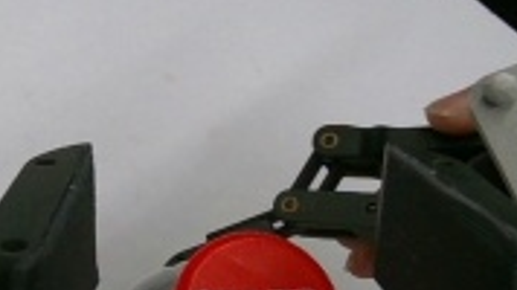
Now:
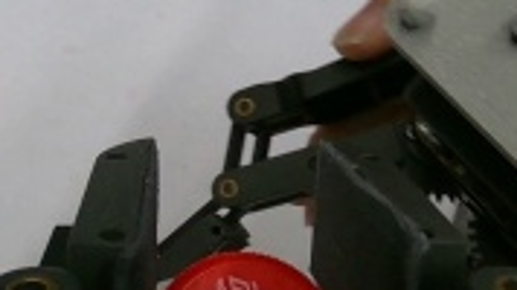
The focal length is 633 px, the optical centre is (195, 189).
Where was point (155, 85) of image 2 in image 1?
[237, 131]
